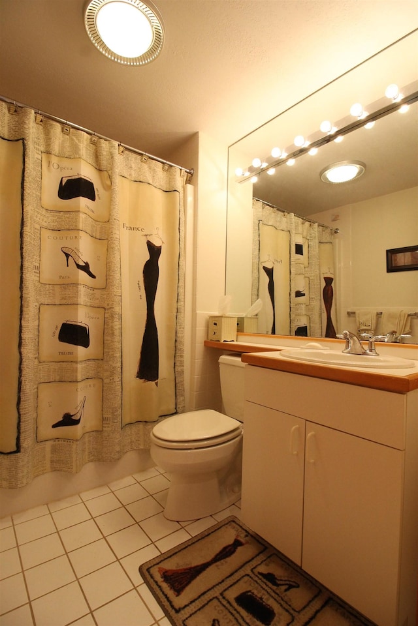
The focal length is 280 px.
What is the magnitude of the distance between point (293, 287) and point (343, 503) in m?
1.19

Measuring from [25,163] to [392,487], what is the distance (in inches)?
74.2

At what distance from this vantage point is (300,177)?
5.74ft

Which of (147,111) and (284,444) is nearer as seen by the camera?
(284,444)

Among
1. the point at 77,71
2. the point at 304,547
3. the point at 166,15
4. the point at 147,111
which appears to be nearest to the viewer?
the point at 304,547

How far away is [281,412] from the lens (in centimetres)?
103

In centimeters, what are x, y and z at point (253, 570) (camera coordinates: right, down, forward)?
(16, 95, 102)

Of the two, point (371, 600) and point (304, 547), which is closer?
point (371, 600)

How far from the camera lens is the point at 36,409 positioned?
1.36 meters

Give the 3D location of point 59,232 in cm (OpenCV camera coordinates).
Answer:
(-76, -41, 143)

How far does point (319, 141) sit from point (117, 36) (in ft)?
3.60

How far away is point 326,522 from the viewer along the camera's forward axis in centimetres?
88

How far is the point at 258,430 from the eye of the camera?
1.10 metres

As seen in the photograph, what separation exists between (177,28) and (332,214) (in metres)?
1.13

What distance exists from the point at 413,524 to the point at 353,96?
192cm

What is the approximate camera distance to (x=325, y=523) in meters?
0.88

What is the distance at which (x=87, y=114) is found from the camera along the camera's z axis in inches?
68.4

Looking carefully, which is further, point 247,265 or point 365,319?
point 247,265

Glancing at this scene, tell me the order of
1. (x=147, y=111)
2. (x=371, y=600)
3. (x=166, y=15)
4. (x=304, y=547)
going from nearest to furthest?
(x=371, y=600), (x=304, y=547), (x=166, y=15), (x=147, y=111)

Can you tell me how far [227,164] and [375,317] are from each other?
1.47 meters

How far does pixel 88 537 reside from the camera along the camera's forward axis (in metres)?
1.18

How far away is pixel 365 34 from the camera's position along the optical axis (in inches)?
47.9

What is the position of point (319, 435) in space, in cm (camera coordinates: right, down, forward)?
(36, 40, 91)
